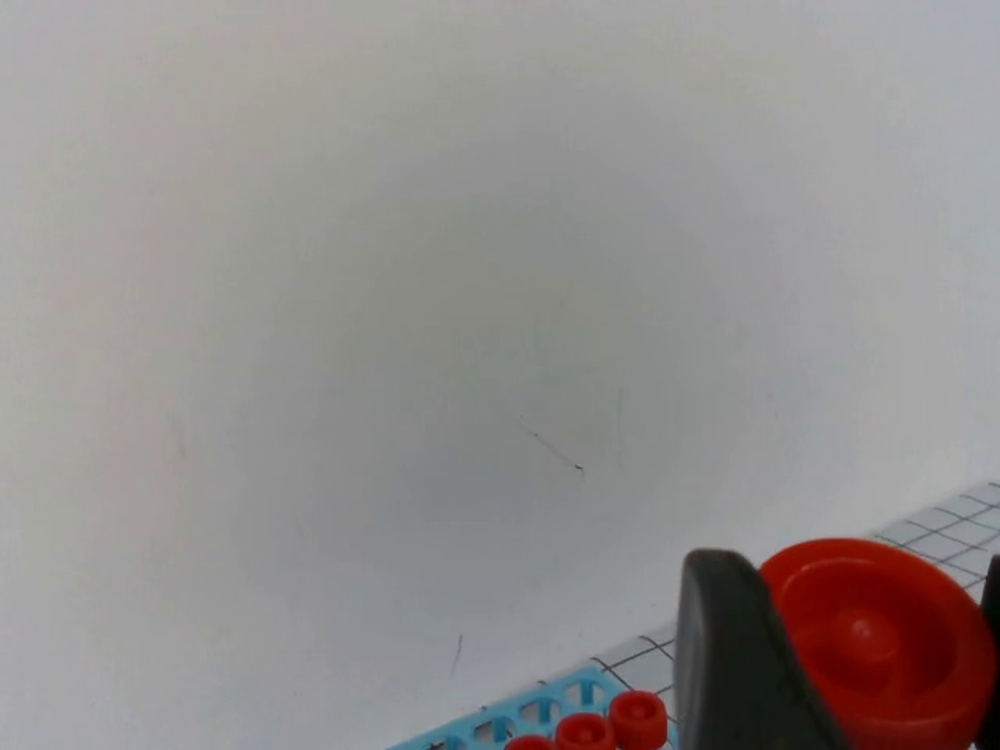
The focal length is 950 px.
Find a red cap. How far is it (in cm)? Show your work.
Pixel: (636, 714)
Edges: (610, 720), (666, 720)
Size in the image = 666 - 610 = 56 px
Real size ≈ 2.8 cm
Distance from the camera = focal length × real size / size in the image = 950 × 2.8 / 56 = 47.5 cm
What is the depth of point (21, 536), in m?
0.48
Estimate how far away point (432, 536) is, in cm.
61.8
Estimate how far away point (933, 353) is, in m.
0.90
